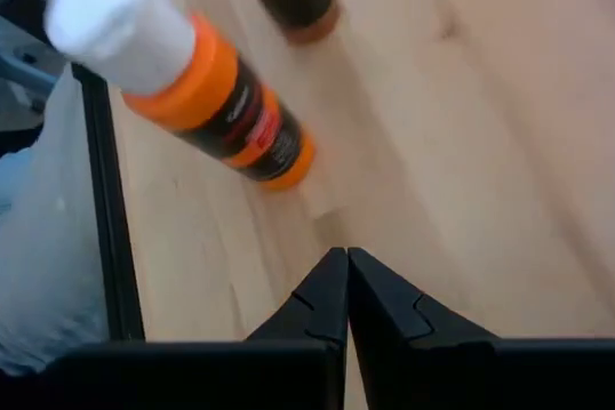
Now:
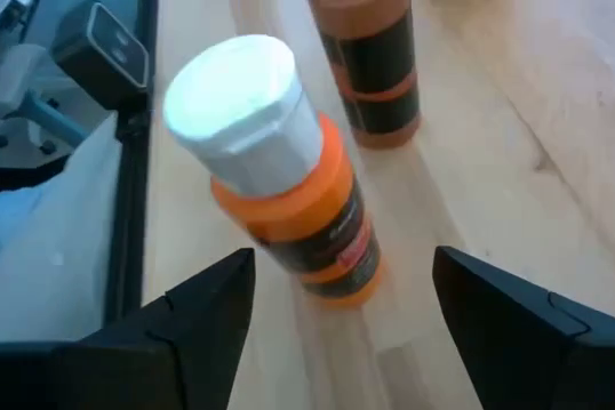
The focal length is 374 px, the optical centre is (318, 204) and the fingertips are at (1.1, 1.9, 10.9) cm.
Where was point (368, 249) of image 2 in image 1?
[284, 132]
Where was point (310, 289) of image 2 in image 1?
[247, 175]
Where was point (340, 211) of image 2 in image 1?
[228, 98]
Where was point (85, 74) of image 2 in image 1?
[29, 23]
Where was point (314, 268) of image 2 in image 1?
[233, 153]
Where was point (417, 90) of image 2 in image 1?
out of view
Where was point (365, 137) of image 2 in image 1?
[290, 34]
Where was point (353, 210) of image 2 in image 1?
[247, 99]
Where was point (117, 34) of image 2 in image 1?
out of view
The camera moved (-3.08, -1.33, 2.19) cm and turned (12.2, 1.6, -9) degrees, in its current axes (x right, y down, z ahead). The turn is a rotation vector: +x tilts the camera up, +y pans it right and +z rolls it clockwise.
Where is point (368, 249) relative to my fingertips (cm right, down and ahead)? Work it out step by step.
In image 1: (284, 132)
Lens distortion: small
Without the rotation = (284, 132) rotated by (-12.2, -1.6, 9) degrees = (280, 207)
Disparity in x = 280 - 368 = -88 px
Pixels from centre = 280 - 318 = -38 px
Depth = (focal length · move right - pixels from centre · move ahead) / disparity = (374 · (-3.08) - (-38) · 2.19) / (-88) = (-1151.92 - (-83.22)) / (-88) = -1068.7 / (-88) = 12.1 cm
Right of the camera = (x - centre x) · depth / focal length = (368 - 318) · 12.1 / 374 = 1.6 cm
Down from the camera = (y - centre y) · depth / focal length = (249 - 204) · 12.1 / 374 = 1.5 cm
From the fingertips = (right, down, depth) - fingertips = (1.6, 1.5, 12.1) - (1.1, 1.9, 10.9) = (0.5, -0.4, 1.2) cm
Is that point where the fingertips would close? maybe
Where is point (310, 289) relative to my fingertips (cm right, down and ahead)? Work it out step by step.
In image 1: (247, 175)
Lens distortion: small
Without the rotation = (247, 175) rotated by (-12.2, -1.6, 9) degrees = (235, 243)
Disparity in x = 235 - 310 = -75 px
Pixels from centre = 235 - 318 = -83 px
Depth = (focal length · move right - pixels from centre · move ahead) / disparity = (374 · (-3.08) - (-83) · 2.19) / (-75) = (-1151.92 - (-181.77)) / (-75) = -970.15 / (-75) = 12.9 cm
Right of the camera = (x - centre x) · depth / focal length = (310 - 318) · 12.9 / 374 = -0.3 cm
Down from the camera = (y - centre y) · depth / focal length = (289 - 204) · 12.9 / 374 = 2.9 cm
From the fingertips = (right, down, depth) - fingertips = (-0.3, 2.9, 12.9) - (1.1, 1.9, 10.9) = (-1.4, 1.0, 2.0) cm
Is that point where the fingertips would close? maybe
